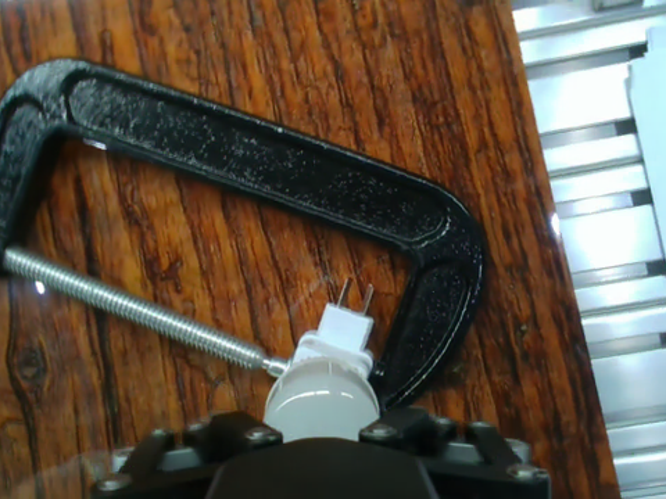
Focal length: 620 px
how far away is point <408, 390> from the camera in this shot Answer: 13.5 in
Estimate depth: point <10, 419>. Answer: 15.0 in
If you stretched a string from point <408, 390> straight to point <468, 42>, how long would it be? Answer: 7.8 in
